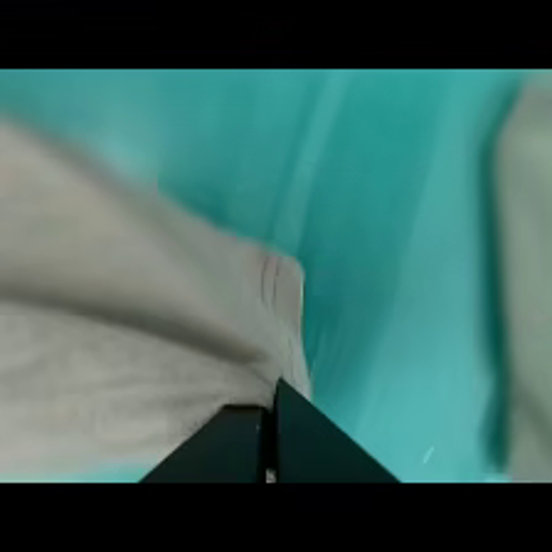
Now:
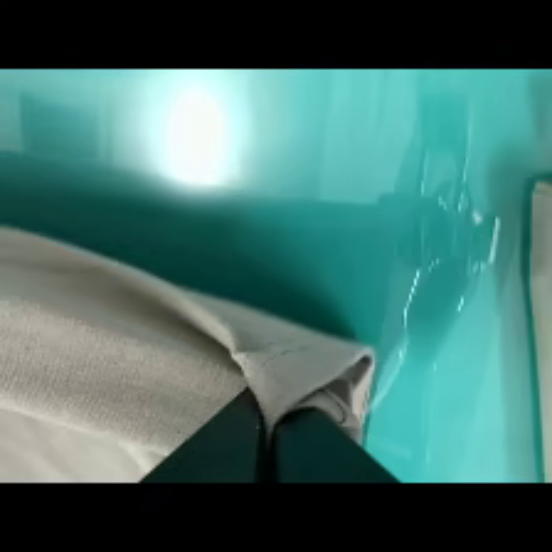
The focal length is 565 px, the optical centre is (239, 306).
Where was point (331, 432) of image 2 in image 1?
on the gripper
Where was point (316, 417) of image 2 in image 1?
on the gripper
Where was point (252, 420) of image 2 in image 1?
on the gripper
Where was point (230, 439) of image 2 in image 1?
on the gripper
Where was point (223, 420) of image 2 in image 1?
on the gripper
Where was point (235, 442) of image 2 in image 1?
on the gripper
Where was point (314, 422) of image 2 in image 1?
on the gripper
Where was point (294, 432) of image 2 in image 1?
on the gripper
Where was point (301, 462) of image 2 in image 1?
on the gripper
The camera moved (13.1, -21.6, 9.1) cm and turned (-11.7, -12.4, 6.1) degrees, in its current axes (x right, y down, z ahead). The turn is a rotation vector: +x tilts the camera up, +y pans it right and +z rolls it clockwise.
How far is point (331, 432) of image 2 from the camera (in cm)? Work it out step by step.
Same point in image 1: it moves with the camera, so can't triangulate
Depth ≈ 12.5 cm
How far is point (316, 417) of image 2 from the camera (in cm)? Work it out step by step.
Same point in image 1: it moves with the camera, so can't triangulate
Depth ≈ 13.3 cm
